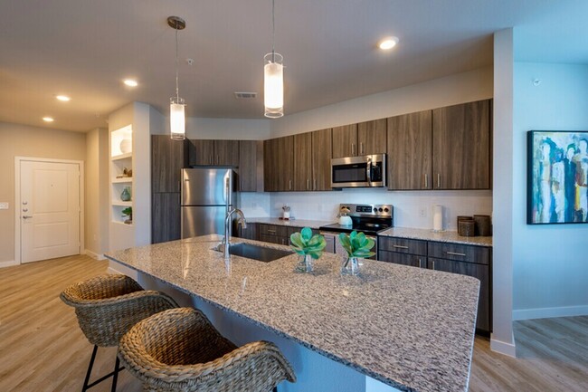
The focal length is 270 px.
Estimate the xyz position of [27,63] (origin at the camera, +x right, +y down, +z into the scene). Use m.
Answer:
(-2.66, -1.32, 2.69)

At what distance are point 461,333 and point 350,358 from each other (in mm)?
393

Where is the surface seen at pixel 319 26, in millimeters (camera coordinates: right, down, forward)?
(202, -1324, 2111)

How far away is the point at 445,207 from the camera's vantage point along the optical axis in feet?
10.2

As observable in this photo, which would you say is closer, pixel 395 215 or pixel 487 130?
pixel 487 130

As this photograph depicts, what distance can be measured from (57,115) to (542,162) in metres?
6.71

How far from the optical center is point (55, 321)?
9.22ft

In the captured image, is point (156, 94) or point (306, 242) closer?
point (306, 242)

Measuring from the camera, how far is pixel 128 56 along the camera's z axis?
2.56 metres

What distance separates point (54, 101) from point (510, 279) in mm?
5718

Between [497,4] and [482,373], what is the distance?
2.61 m

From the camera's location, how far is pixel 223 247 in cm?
213

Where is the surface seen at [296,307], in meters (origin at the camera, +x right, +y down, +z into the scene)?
(0.01, 0.44, 1.06)

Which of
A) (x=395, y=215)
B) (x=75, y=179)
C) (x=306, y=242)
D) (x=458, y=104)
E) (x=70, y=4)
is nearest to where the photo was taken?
(x=306, y=242)

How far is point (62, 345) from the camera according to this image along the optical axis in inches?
93.8

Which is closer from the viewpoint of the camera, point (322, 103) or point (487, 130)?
point (487, 130)

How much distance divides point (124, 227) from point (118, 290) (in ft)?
9.02

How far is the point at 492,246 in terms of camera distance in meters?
2.25

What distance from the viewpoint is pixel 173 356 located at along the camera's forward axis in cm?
114

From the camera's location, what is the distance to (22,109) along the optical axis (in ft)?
13.5

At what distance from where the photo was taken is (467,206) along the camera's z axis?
2.96 metres

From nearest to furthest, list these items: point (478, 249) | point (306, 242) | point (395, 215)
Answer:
point (306, 242), point (478, 249), point (395, 215)

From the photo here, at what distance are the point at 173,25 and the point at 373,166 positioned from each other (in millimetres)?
2422
